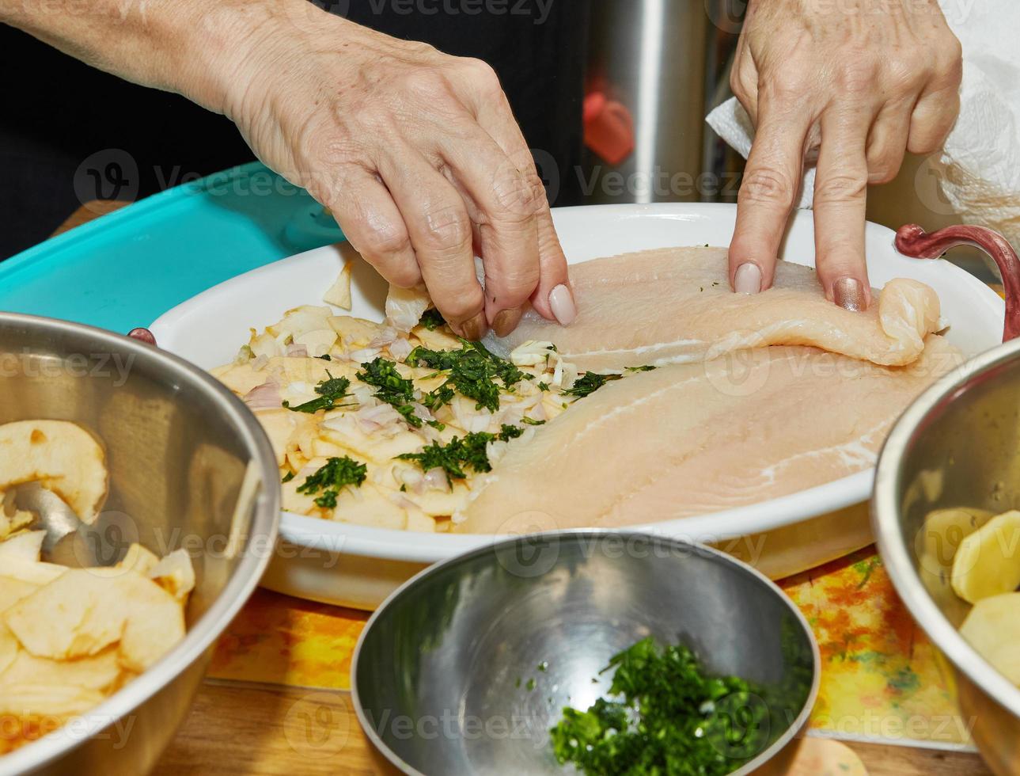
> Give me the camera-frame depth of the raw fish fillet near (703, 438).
roughly 23.5 inches
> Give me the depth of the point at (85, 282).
roughly 29.9 inches
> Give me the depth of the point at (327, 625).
roughly 22.0 inches
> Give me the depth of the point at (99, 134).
roughly 34.3 inches
